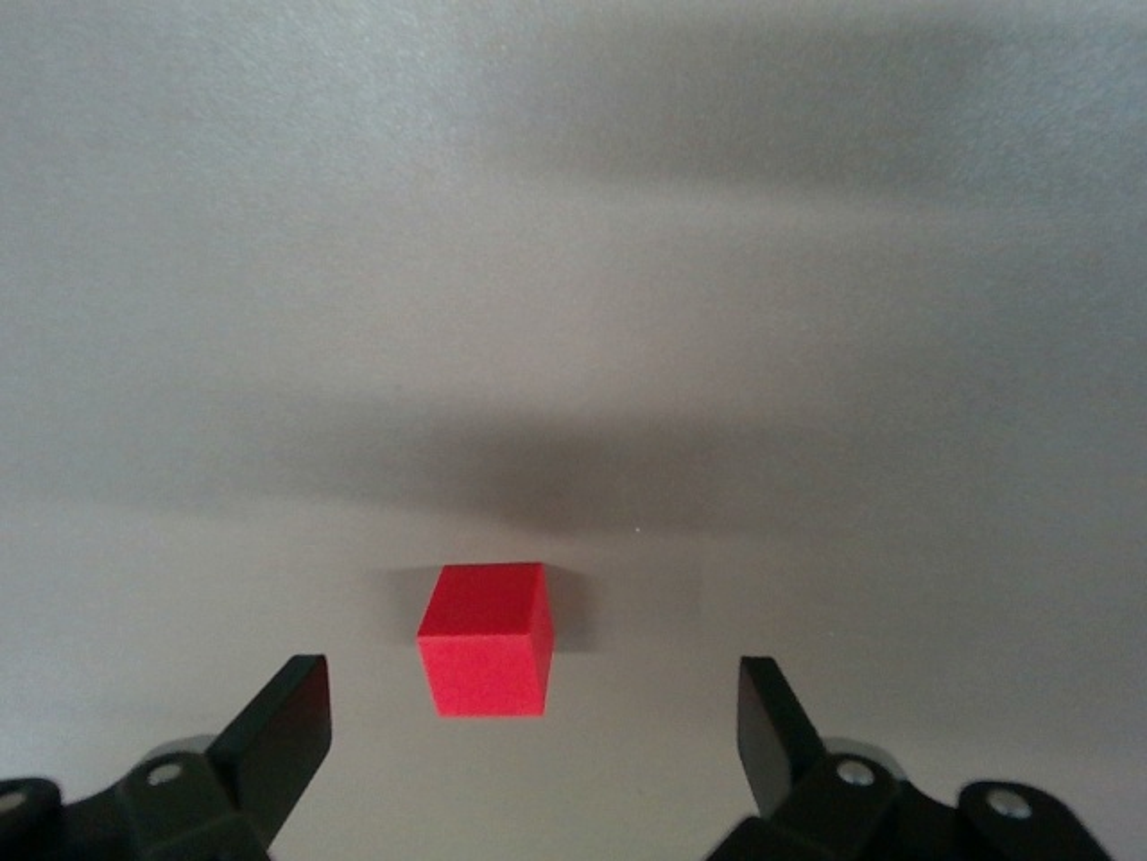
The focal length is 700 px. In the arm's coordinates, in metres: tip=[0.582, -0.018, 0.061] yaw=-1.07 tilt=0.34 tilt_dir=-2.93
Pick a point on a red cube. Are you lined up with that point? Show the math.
Red cube: at (488, 626)
Where the gripper would land: (565, 551)
Gap right in the image ≈ -0.020 m
Gap up in the image ≈ -0.008 m
Image right, in the arm's axes = (cos(yaw), sin(yaw)) = (cos(-1.07), sin(-1.07)) = (0.480, -0.877)
Image up, in the arm's axes = (-sin(yaw), cos(yaw)) = (0.877, 0.480)
Move = gap right * image right + gap up * image up = -0.020 * (0.480, -0.877) + (-0.008) * (0.877, 0.480) = (-0.017, 0.014) m
Target = tip + move = (0.582, -0.018) + (-0.017, 0.014) = (0.565, -0.004) m
Length of the move = sqrt((-0.017)^2 + 0.014^2) = 0.022 m
Lined up (within 0.02 m)? 0.022 >= 0.02, so no
